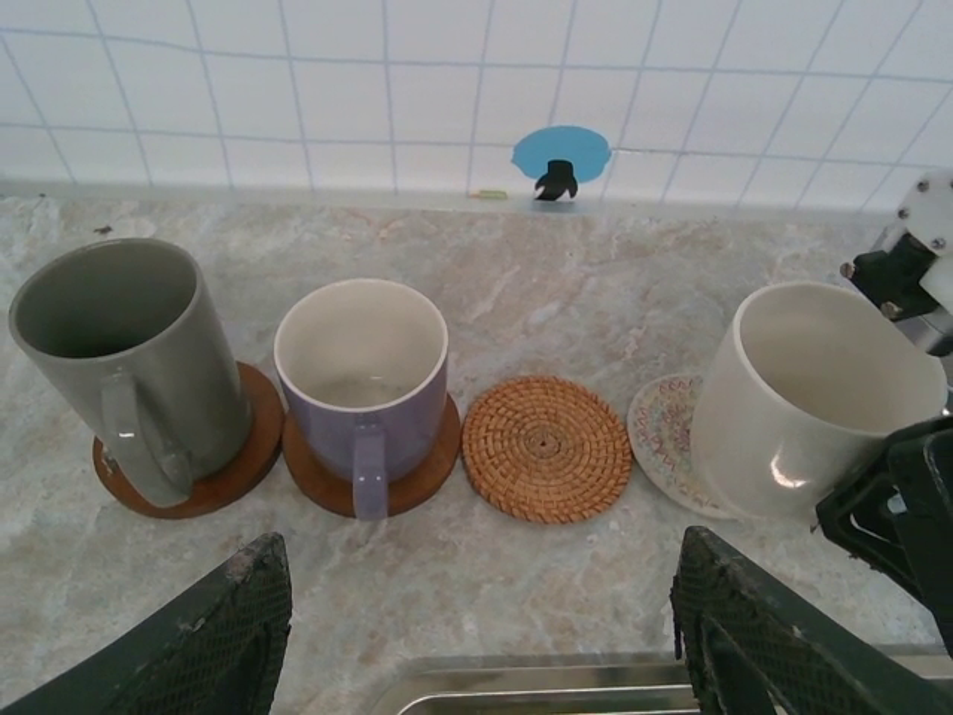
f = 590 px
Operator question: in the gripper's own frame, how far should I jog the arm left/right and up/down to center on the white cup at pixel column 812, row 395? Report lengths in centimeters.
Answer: 16 cm right, 7 cm down
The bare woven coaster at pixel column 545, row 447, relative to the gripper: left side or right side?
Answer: right
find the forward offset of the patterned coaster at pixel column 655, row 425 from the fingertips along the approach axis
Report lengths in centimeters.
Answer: 25 cm
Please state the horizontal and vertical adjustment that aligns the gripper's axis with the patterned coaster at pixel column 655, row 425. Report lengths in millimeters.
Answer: 115 mm right, 139 mm down
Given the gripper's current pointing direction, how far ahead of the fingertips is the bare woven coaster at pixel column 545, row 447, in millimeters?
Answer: 231 mm
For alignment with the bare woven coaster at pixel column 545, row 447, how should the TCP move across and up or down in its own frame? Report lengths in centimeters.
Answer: 4 cm right, 14 cm down
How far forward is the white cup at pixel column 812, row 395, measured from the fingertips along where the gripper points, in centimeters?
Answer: 18 cm
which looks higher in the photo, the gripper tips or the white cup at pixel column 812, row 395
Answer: the white cup at pixel column 812, row 395
